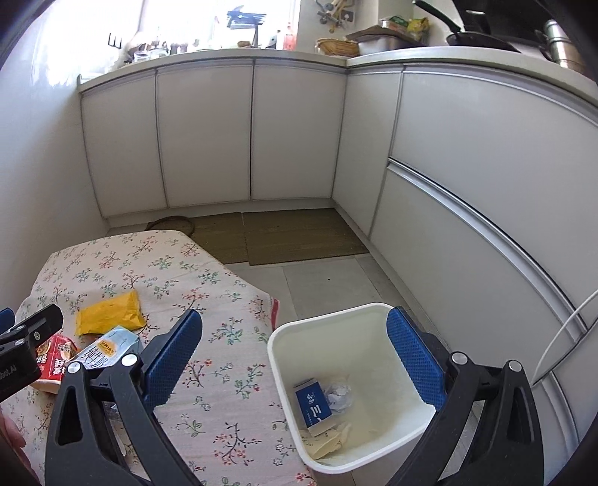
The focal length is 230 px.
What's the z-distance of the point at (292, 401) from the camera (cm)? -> 40.2
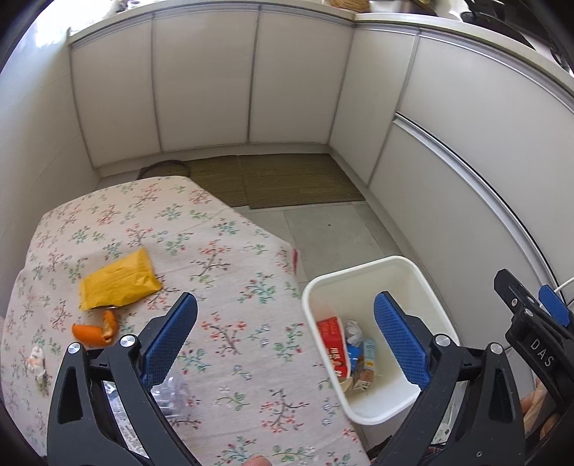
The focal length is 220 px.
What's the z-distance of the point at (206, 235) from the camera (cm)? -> 33.4
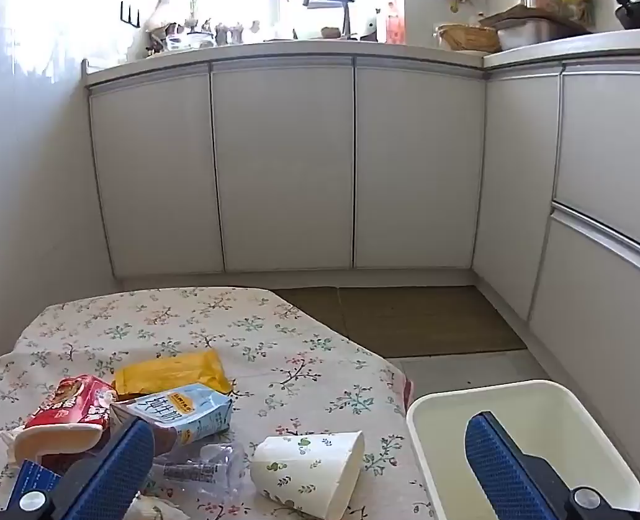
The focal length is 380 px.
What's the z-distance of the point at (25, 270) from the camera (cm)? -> 70.3
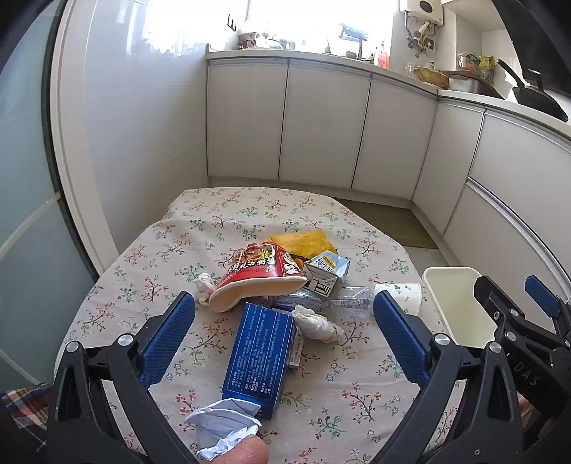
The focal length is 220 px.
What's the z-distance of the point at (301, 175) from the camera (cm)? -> 113.4
